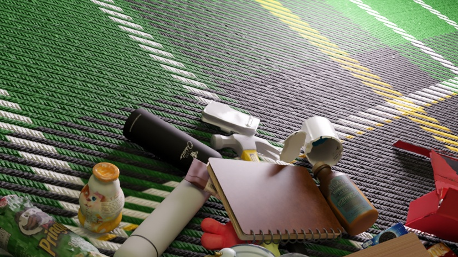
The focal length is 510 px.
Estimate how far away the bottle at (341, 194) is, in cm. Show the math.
Opposite edges: (317, 162), (367, 229)
Real size: about 15.7 cm
Size in pixels = sqrt((367 - 317)^2 + (229 - 162)^2) = 84 px
Depth = focal length * real size / size in pixels = 510 * 15.7 / 84 = 95.3 cm
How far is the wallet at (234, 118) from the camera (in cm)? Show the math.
Opposite edges: (204, 108), (256, 131)
Real size: about 11.7 cm
Size in pixels = sqrt((256 - 204)^2 + (131 - 108)^2) = 57 px
Depth = focal length * real size / size in pixels = 510 * 11.7 / 57 = 104.7 cm
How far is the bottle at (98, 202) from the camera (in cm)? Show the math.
Opposite edges: (109, 162), (96, 233)
Real size: about 10.3 cm
Size in pixels = sqrt((109 - 96)^2 + (233 - 162)^2) = 72 px
Depth = focal length * real size / size in pixels = 510 * 10.3 / 72 = 73.0 cm
